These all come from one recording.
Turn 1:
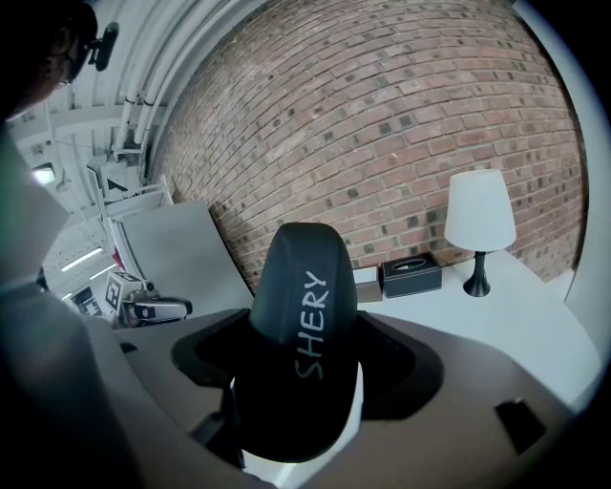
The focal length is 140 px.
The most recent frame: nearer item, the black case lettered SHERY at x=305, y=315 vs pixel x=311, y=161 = black case lettered SHERY at x=305, y=315
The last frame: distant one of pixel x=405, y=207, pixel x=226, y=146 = pixel x=226, y=146
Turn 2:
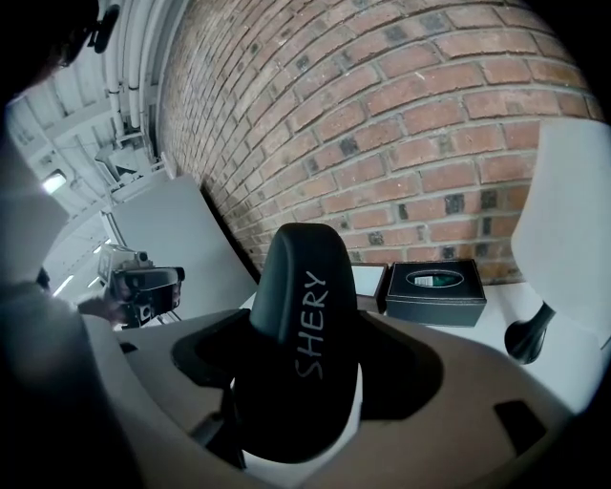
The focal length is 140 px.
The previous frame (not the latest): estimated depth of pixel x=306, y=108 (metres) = 0.46
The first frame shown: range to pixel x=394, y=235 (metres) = 0.52
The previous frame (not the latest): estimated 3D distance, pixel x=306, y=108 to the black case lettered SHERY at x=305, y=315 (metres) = 0.70
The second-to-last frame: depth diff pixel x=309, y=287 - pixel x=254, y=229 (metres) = -0.71
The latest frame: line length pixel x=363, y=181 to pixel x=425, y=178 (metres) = 0.13
